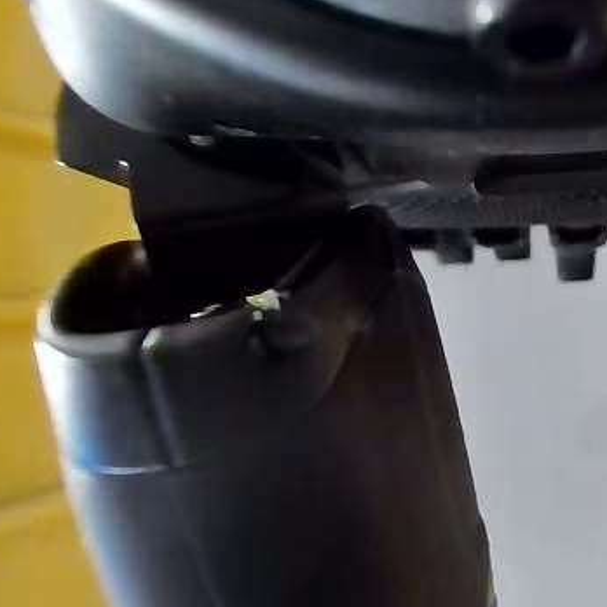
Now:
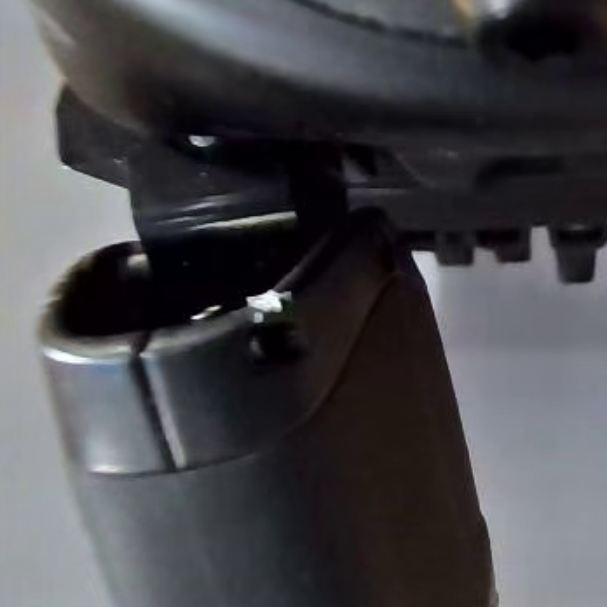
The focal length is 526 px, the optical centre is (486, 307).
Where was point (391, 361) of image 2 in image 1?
on the gripper
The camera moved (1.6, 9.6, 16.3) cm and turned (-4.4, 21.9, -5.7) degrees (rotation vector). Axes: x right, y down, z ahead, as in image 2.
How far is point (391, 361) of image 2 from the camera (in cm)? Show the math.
Match in image 1: it moves with the camera, so can't triangulate
Depth ≈ 6.4 cm
